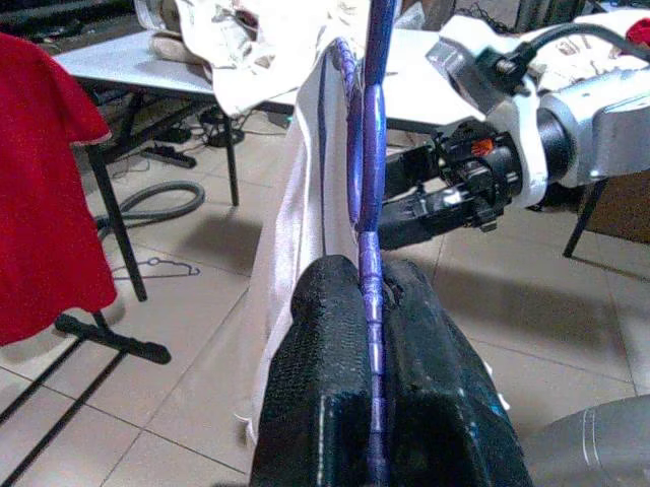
less depth (the point at column 332, row 90 vs the point at column 240, row 83): The point at column 332, row 90.
the point at column 407, row 204 camera range: 23.4 cm.
range to the point at column 482, row 156: 23.5 cm.
d(the point at column 240, row 83, the point at column 115, row 469): 84.0 cm.
